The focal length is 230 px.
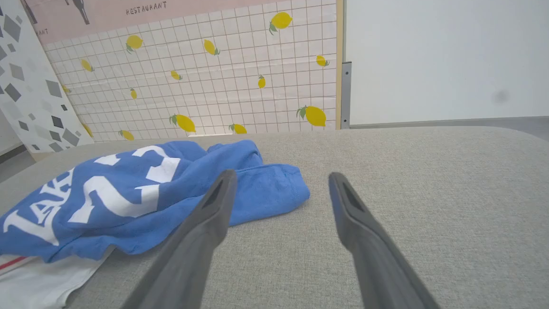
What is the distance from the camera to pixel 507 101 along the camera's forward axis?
95.6cm

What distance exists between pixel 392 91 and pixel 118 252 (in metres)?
1.09

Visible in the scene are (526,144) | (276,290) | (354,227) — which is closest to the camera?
(354,227)

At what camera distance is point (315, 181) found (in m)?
0.31

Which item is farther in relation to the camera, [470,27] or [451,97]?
[451,97]

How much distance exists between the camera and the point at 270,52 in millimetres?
860

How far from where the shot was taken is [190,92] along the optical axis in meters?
0.99

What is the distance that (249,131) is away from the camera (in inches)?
41.01

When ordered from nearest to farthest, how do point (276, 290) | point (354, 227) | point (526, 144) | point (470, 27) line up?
point (354, 227) < point (276, 290) < point (526, 144) < point (470, 27)

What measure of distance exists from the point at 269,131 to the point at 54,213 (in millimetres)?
834

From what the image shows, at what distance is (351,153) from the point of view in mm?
364

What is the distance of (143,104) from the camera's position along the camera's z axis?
3.456 ft

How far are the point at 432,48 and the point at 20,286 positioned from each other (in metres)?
1.25

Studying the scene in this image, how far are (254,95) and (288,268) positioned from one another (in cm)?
82.3

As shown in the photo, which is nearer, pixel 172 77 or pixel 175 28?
pixel 175 28

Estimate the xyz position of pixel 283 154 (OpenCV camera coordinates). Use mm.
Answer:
(15, 0, 385)

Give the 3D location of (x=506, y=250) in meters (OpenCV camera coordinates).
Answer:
(0.206, 0.085, 0.199)

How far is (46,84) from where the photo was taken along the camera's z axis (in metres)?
1.08

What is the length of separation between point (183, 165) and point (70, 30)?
1.10 meters

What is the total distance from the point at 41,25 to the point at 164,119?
62.2 centimetres

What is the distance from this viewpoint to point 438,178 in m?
0.29

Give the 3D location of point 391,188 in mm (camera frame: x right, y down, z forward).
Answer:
(142, 41, 283)
